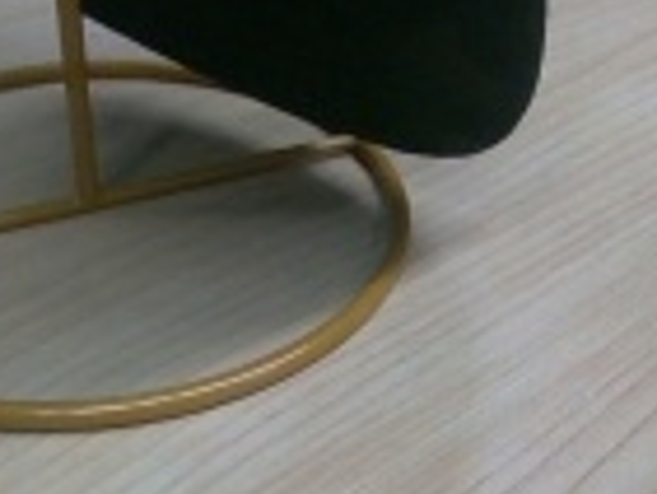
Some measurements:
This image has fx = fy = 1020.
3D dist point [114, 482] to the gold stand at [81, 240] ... 81 mm
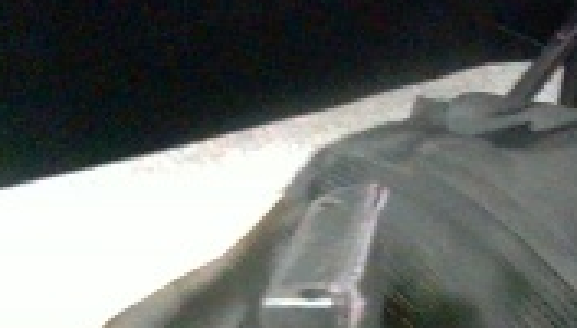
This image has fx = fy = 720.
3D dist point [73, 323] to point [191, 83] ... 691 mm
